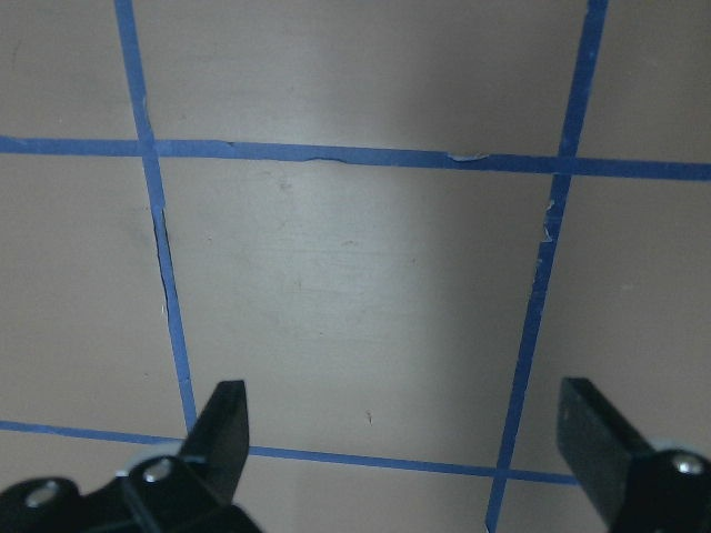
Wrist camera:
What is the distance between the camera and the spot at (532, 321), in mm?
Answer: Somewhere near 331 mm.
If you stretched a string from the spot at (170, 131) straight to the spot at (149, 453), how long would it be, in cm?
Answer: Roughly 26.6 cm.
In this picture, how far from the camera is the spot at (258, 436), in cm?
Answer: Around 39.9 cm.
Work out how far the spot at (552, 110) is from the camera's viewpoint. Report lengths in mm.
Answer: Looks like 274 mm.
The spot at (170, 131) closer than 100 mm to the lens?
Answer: no
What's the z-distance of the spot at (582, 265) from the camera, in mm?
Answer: 311 mm.
